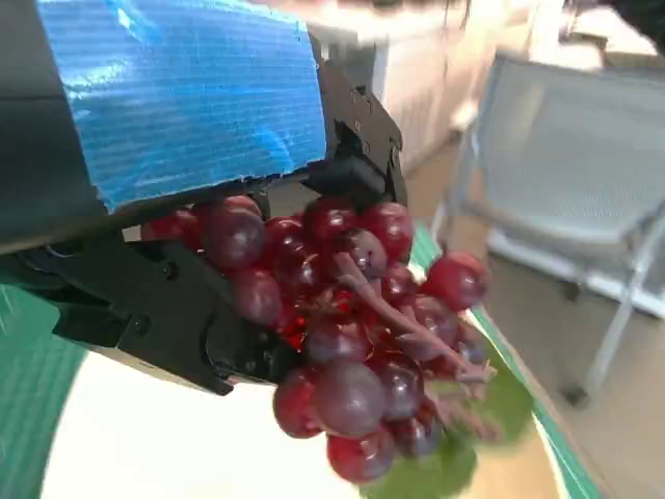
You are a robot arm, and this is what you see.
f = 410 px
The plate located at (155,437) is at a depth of 22.9 centimetres.
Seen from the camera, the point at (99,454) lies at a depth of 20.4 centimetres.
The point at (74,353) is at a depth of 29.1 centimetres.
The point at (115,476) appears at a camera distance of 20.4 centimetres.
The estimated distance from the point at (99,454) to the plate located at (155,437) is 3.1 centimetres.
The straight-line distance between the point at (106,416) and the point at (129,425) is 1.4 centimetres.
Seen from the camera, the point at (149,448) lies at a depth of 22.4 centimetres.
